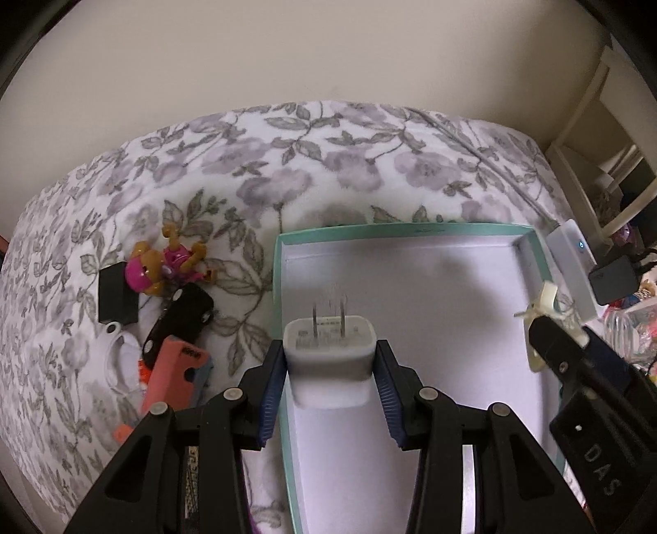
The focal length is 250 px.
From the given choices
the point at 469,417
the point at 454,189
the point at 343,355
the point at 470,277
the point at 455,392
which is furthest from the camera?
the point at 454,189

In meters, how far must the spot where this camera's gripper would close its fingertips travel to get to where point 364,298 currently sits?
0.066

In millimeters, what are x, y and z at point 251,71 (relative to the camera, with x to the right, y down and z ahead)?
(-101, -280, 237)

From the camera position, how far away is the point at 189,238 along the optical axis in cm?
20.8

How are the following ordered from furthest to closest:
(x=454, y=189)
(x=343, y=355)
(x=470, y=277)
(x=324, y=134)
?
(x=324, y=134), (x=454, y=189), (x=470, y=277), (x=343, y=355)

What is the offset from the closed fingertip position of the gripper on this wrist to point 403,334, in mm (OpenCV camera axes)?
(56, 3, 46)

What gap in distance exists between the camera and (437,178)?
0.228 meters

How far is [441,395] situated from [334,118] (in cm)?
30.6

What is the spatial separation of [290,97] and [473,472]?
0.465 m

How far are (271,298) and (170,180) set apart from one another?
0.650 ft

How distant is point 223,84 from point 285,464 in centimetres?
42.1

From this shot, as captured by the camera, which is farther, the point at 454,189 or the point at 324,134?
the point at 324,134

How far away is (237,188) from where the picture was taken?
0.225m

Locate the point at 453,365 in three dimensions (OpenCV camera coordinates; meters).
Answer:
(0.095, 0.063, 0.167)

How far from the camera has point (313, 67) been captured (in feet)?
0.787

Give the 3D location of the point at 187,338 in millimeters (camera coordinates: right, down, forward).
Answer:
(-104, 42, 164)

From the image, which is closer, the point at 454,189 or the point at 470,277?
the point at 470,277

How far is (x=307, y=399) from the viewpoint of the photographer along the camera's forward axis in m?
0.115

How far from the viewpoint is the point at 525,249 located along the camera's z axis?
0.190 m

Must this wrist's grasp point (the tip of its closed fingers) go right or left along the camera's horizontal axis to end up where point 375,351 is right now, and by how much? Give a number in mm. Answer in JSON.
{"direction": "right", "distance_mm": 23}

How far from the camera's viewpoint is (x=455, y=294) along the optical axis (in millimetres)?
185

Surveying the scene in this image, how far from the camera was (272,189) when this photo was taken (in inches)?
8.78

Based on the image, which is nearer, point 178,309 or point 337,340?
point 337,340

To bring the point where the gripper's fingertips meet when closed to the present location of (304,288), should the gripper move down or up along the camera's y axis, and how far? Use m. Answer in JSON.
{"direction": "up", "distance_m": 0.030}

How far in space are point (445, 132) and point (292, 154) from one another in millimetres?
201

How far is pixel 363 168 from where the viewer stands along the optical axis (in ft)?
0.758

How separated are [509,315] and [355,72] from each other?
33.8cm
